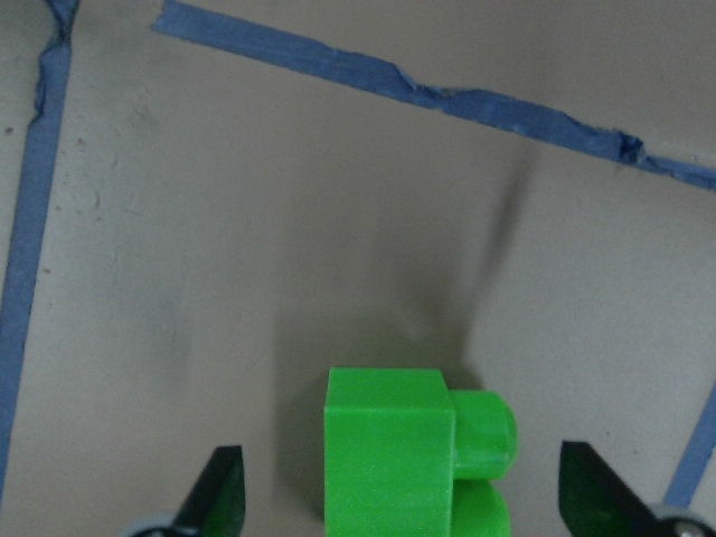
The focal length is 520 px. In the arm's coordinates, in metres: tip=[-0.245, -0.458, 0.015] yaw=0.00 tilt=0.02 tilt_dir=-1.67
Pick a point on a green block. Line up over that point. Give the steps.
Green block: pixel (404, 435)
Where the gripper would land: (398, 455)
Offset right in the image ≈ 0.001 m
Offset up in the image ≈ 0.012 m
Image right, in the arm's axes = (cos(yaw), sin(yaw)) = (cos(0.00), sin(0.00)) = (1.000, 0.000)
Image up, in the arm's axes = (-sin(yaw), cos(yaw)) = (0.000, 1.000)
Move = offset right × image right + offset up × image up = 0.001 × (1.000, 0.000) + 0.012 × (0.000, 1.000) = (0.001, 0.012) m
New position = tip + move = (-0.245, -0.458) + (0.001, 0.012) = (-0.244, -0.446) m
Distance to move = √(0.001² + 0.012²) = 0.012 m
Lined up before moving (within 0.02 m)? 0.012 < 0.02, so yes
